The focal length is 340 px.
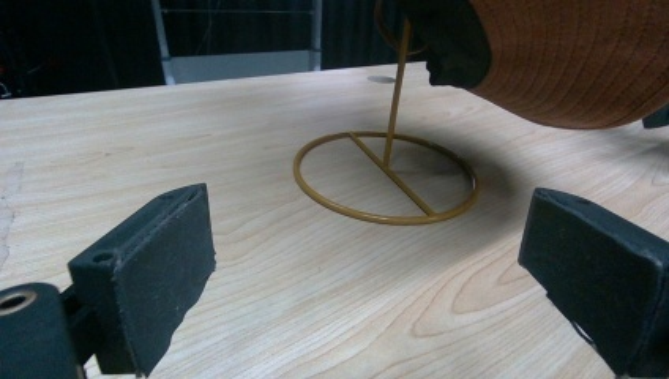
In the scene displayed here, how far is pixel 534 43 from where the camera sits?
0.186m

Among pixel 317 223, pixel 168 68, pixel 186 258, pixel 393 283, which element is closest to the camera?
pixel 186 258

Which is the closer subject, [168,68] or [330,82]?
[330,82]

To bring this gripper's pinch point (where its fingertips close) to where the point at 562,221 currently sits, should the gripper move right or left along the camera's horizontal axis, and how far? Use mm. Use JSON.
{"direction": "right", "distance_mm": 43}

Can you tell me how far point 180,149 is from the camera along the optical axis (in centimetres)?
32.2

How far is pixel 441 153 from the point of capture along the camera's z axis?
0.342 m

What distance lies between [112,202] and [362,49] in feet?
8.231

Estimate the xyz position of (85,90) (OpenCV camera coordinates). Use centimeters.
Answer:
(-109.7, -43.7, 149.8)

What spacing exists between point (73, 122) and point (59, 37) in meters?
1.449

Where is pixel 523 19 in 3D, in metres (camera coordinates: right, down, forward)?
(0.100, -0.090, 0.181)

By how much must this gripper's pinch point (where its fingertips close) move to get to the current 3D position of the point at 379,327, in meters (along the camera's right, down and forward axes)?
(0.012, 0.060, 0.054)

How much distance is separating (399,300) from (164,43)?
1.621m

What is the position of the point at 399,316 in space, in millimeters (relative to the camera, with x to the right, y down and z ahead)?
(33, 64, 174)

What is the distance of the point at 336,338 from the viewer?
0.161 metres

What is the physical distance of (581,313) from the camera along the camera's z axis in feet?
0.240

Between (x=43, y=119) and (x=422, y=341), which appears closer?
(x=422, y=341)

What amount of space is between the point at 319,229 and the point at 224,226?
63 mm

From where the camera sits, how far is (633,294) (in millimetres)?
61

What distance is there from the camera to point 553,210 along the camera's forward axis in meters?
0.082

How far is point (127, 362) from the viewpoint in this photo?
0.205ft

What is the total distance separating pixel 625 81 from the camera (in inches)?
7.21

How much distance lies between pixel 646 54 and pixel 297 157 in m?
0.237

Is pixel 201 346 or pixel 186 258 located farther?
pixel 201 346

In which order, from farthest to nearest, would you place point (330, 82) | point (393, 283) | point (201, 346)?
point (330, 82), point (393, 283), point (201, 346)

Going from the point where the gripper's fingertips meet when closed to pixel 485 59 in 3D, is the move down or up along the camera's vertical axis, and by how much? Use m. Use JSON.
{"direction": "up", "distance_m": 0.084}

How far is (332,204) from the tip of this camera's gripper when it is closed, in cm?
13.7

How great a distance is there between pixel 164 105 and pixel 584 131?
0.521 meters
